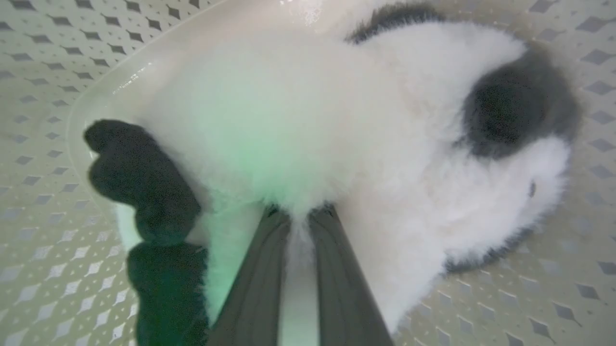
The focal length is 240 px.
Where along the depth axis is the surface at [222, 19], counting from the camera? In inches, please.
Around 6.0 inches.

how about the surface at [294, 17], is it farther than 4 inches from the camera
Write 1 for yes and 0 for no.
1

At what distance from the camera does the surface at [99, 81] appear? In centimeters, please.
Around 15.5 centimeters.

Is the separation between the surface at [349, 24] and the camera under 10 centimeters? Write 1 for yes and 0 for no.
0

